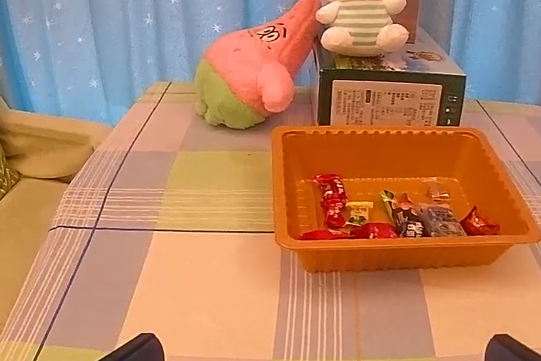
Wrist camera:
Swinging the camera to the left, is the green box at <409, 87> lost from view later or earlier than the middle of the current shot? Answer: earlier
If a marble started at the green box at <409, 87> and rolled straight toward the right edge of the photo, would it cross the photo's centre line? Answer: no
Drag the striped shirt at <358, 16> horizontally toward the nearest side edge of the frame. Which of its sides is at the front, right or left? Answer: right
